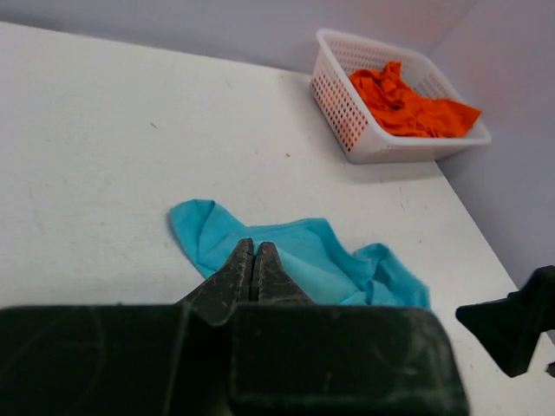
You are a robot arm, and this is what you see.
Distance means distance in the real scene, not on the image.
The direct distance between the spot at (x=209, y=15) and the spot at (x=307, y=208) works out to 13.6 inches.
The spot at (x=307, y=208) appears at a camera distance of 19.7 inches.
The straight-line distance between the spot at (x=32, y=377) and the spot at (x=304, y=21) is 26.7 inches.
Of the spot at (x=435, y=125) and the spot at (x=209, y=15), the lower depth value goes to the spot at (x=209, y=15).
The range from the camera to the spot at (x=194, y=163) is 17.9 inches.
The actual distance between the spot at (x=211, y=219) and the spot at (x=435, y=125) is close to 21.1 inches.
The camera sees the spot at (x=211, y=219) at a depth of 16.1 inches.
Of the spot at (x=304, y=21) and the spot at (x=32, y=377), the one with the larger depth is the spot at (x=304, y=21).
